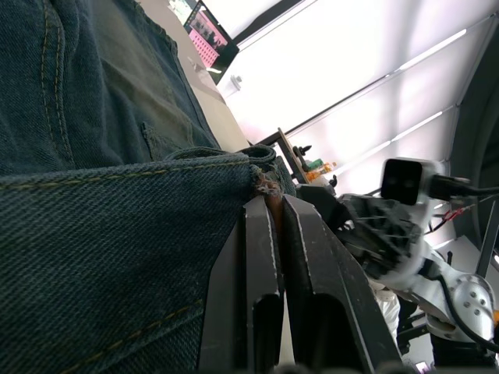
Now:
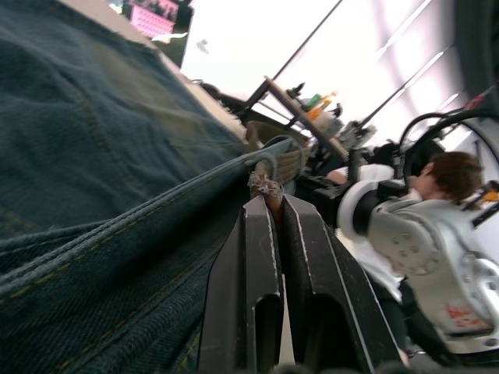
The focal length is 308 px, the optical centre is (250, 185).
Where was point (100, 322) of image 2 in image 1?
on the gripper
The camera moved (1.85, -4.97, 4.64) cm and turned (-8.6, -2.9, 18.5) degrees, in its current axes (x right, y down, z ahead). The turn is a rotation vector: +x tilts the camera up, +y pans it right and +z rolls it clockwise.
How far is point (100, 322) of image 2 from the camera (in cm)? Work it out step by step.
In image 1: it moves with the camera, so can't triangulate
Depth ~ 9.7 cm
